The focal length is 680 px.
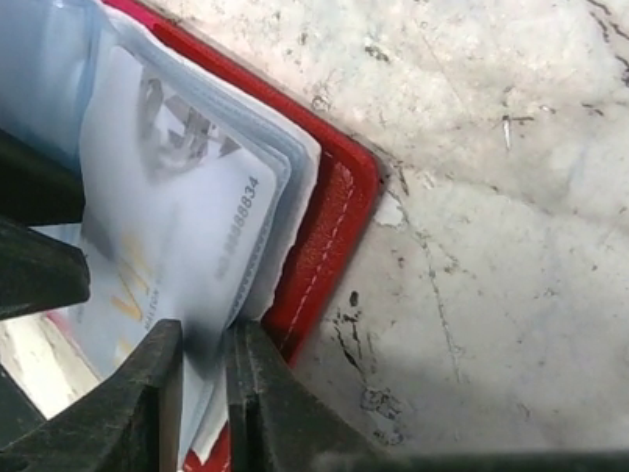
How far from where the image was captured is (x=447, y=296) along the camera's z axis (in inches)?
4.76

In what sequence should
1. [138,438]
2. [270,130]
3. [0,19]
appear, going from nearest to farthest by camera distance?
[138,438], [270,130], [0,19]

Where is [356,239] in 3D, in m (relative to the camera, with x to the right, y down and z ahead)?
(0.007, 0.001, 0.128)

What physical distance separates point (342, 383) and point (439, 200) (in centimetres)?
4.7

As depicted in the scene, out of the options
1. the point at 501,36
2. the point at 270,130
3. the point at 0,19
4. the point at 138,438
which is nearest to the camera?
the point at 138,438

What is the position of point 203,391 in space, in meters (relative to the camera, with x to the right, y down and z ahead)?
(-0.026, 0.036, 0.153)

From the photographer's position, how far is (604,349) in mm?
108

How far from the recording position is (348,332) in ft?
0.45

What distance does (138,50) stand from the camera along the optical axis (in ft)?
0.46

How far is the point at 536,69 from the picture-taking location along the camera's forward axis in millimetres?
102

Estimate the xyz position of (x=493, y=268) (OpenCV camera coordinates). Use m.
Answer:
(0.029, 0.005, 0.115)

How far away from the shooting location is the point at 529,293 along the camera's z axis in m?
0.11

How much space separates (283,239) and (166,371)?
0.04 metres

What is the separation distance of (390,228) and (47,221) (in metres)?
0.09

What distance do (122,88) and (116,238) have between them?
1.44 inches

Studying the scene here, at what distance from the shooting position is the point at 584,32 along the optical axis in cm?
9.6

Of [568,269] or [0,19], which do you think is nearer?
[568,269]

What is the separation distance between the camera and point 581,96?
99mm

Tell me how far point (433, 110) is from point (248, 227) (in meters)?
0.04

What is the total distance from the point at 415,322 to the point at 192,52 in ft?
0.23

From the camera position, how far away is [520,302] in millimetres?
114

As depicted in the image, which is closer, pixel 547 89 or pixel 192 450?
pixel 547 89

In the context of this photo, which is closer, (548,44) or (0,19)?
(548,44)
